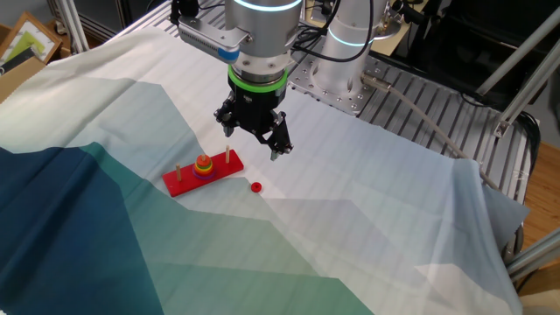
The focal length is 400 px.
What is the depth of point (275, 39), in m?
0.498
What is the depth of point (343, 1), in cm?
95.7
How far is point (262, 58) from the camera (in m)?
0.518
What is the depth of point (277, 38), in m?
0.499
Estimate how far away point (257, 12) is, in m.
0.464
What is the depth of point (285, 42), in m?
0.512
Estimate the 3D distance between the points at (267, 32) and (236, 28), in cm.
4.0
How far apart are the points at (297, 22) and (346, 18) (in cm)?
51.4
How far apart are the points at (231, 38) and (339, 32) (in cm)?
56.0
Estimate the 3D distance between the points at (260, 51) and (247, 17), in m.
0.047
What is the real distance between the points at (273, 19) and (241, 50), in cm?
6.0
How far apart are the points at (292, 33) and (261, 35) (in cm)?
4.6
